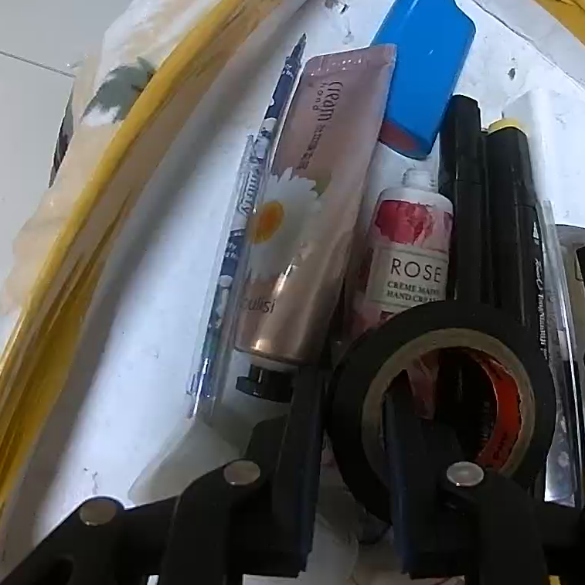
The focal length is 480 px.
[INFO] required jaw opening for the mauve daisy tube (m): 0.029
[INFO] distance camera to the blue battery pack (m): 0.160
